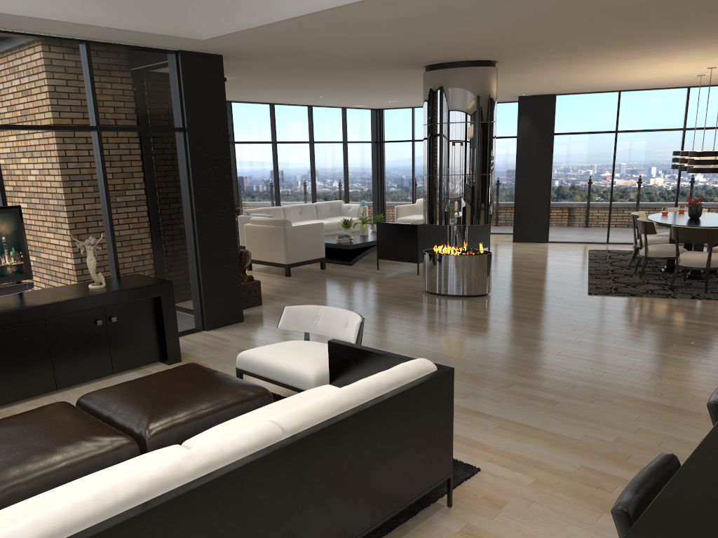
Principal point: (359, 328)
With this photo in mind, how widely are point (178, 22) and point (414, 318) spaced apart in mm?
3621

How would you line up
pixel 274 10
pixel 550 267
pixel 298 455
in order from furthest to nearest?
pixel 550 267, pixel 274 10, pixel 298 455

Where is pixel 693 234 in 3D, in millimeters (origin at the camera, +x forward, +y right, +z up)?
(7428, 4009, 1128)

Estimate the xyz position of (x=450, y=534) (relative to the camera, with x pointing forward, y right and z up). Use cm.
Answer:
(292, 43, -97)

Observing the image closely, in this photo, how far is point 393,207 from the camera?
46.9ft

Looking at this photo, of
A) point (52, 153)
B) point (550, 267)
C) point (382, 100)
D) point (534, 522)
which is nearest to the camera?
point (534, 522)

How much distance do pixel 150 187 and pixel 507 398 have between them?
384 centimetres

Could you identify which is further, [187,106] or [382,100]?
[382,100]

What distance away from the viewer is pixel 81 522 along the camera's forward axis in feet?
5.67

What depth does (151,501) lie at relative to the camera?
6.10 ft

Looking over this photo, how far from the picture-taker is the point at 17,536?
1642 millimetres

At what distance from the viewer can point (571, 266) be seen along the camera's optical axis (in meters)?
9.57

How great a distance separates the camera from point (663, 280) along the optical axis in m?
8.29

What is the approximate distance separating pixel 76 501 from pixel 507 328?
513 centimetres

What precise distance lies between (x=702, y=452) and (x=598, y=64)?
24.5ft

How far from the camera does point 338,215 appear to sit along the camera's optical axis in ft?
42.3

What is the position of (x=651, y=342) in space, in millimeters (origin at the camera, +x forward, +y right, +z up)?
(5730, 2710, -129)

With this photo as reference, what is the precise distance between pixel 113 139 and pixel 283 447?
4428 mm

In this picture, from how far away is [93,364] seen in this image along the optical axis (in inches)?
198

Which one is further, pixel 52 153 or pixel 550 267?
pixel 550 267

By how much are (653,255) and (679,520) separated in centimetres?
800

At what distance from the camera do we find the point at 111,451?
2.93 metres

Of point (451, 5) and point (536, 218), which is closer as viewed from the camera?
point (451, 5)
